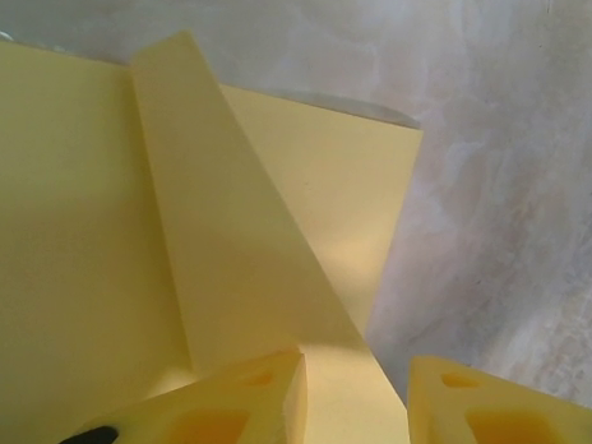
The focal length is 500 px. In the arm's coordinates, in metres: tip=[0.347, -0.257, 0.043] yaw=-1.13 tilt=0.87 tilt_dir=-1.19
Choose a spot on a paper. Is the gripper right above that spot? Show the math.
Paper: at (81, 241)
Where the gripper would land: (331, 359)
Error right in the picture ≈ -0.031 m
Error up in the picture ≈ 0.033 m
Picture right, in the arm's axes = (cos(yaw), sin(yaw)) = (cos(-1.13), sin(-1.13)) = (0.427, -0.904)
Picture up, in the arm's axes = (-sin(yaw), cos(yaw)) = (0.904, 0.427)
Move = error right × picture right + error up × picture up = -0.031 × (0.427, -0.904) + 0.033 × (0.904, 0.427) = (0.017, 0.042) m
Target = tip + move = (0.347, -0.257) + (0.017, 0.042) = (0.364, -0.215) m
Distance to move = √(0.017² + 0.042²) = 0.045 m
Lined up (within 0.02 m)? 0.045 ≥ 0.02, so no
